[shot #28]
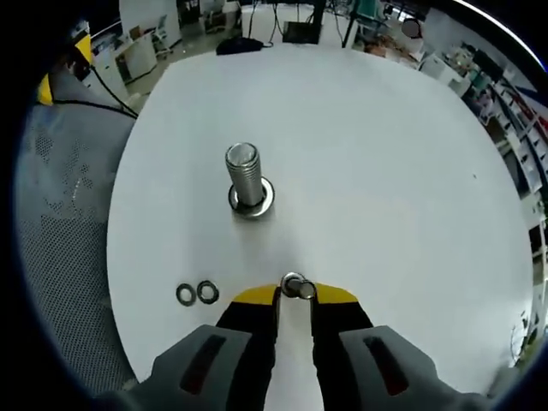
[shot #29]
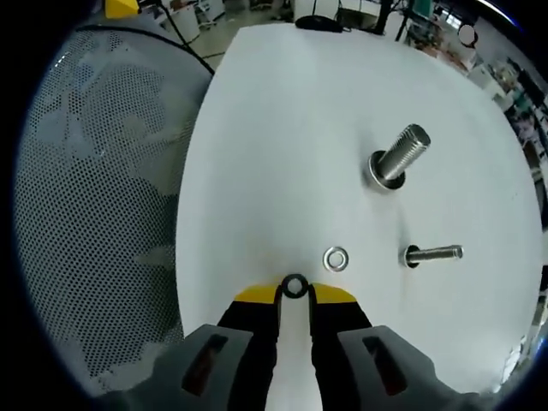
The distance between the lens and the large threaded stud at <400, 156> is 10 cm.
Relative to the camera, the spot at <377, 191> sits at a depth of 14 cm.
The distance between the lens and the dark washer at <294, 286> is 12 cm.
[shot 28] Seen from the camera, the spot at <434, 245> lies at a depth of 15 cm.
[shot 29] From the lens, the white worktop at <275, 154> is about 16 cm away.
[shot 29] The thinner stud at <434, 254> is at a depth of 9 cm.
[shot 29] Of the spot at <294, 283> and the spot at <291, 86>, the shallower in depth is the spot at <294, 283>.
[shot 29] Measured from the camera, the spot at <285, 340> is 11 cm away.
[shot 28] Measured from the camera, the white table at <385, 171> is 18 cm away.
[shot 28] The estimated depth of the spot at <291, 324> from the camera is 12 cm.
